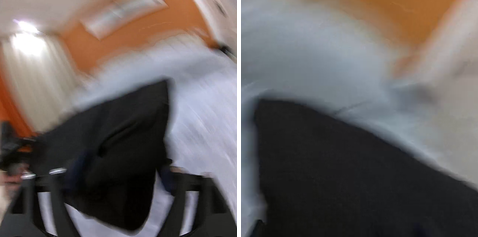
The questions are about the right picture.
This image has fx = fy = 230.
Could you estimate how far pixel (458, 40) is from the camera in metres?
roughly 2.17 meters
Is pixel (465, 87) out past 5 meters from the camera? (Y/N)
N
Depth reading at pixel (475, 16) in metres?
roughly 2.06 meters
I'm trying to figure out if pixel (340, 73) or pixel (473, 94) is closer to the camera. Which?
pixel (340, 73)
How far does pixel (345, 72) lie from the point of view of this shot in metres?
roughly 0.78 meters
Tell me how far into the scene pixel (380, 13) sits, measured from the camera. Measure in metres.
roughly 1.75 meters
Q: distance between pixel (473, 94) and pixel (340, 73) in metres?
roughly 1.56 meters
